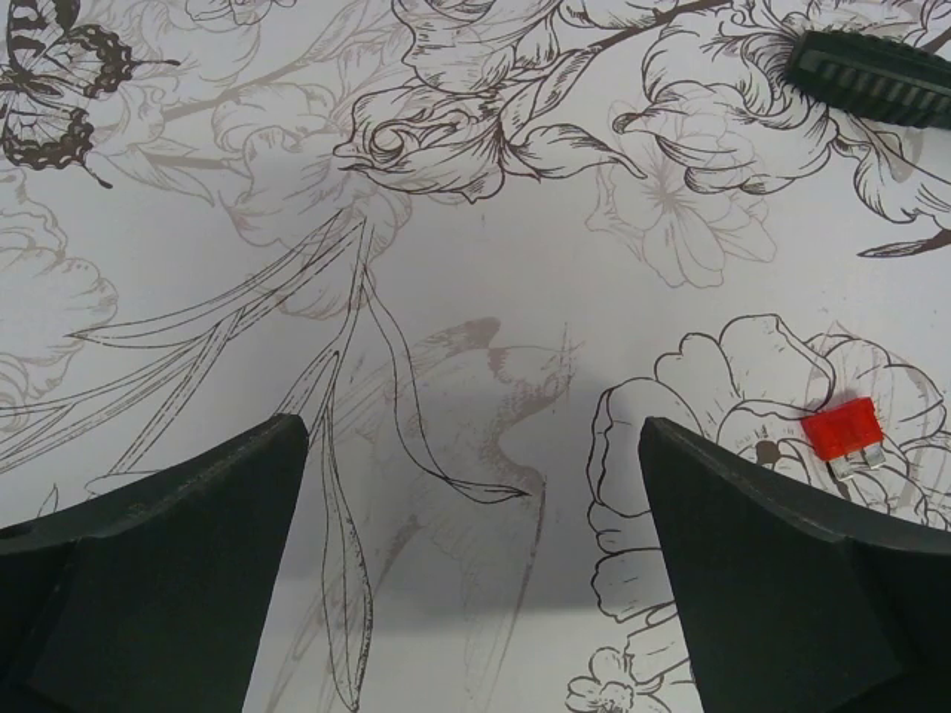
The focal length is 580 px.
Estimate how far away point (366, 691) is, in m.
0.152
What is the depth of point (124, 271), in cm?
17.3
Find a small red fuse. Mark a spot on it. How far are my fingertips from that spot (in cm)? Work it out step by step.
Where the fingertips would meet: pixel (451, 428), depth ≈ 15.0 cm
Small red fuse: pixel (843, 434), depth ≈ 15.7 cm
Ahead = object depth − fingertip depth = 15.7 − 15.0 = 0.7 cm
Right of the fingertips ≈ 10.6 cm
Down from the fingertips ≈ 0.3 cm
Straight-line distance = √(ahead² + right² + down²) = √(0.7² + 10.6² + 0.3²) = 10.6 cm
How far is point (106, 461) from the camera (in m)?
0.164
